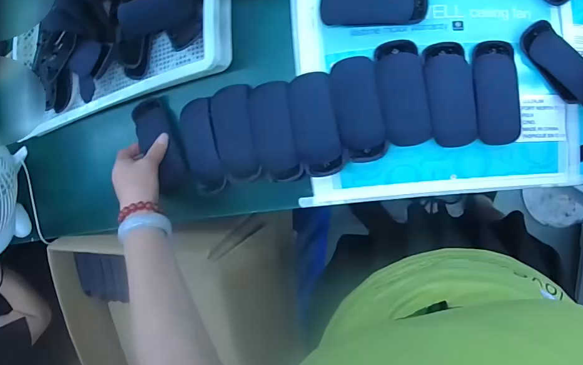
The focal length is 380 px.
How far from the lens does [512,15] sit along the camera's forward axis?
36.9 cm

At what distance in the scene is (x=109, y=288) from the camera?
65.6cm

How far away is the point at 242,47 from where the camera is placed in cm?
46.5

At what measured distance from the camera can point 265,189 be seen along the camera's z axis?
1.610ft

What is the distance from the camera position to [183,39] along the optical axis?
44.3 centimetres

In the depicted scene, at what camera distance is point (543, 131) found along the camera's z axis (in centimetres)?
38.7

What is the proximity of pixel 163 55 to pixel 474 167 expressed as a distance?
0.437 metres

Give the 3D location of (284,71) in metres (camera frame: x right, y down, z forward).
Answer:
(-0.015, -0.134, 0.461)

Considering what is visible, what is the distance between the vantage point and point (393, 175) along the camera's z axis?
452 mm

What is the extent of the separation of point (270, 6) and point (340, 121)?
177 mm

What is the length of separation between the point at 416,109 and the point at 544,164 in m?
0.175

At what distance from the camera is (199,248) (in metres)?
0.502

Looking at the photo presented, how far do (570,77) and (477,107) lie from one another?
0.400ft

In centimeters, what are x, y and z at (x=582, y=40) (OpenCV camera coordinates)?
(33.4, -19.1, 34.6)

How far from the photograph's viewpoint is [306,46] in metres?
0.448

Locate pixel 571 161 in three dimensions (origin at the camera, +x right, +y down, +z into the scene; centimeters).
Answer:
(33.7, -3.5, 38.0)
